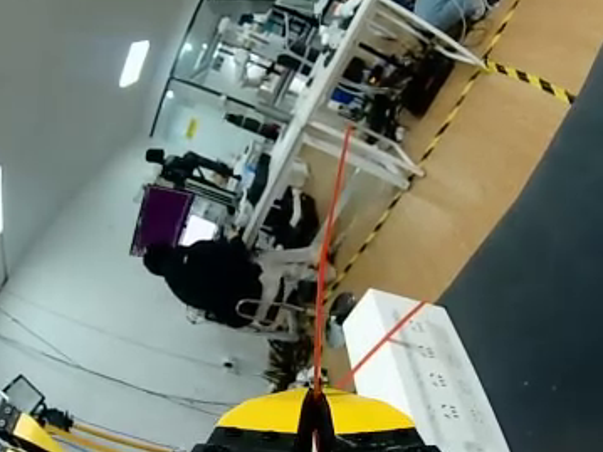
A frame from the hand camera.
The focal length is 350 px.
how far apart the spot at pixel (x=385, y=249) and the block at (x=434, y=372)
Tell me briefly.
Roughly 6 ft in a straight line.
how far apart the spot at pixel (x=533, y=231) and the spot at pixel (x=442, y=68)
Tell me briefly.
Roughly 6 ft in a straight line.
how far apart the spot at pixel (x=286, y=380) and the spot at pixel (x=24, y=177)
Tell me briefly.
Roughly 9 ft in a straight line.
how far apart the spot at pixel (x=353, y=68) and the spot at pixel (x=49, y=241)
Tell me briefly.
Roughly 11 ft in a straight line.
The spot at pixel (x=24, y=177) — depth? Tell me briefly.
8 ft or so.
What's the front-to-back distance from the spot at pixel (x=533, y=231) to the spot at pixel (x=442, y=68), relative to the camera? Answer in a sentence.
My estimate is 5 ft.
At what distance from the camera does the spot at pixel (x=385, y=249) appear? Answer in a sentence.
It's 7 ft away.
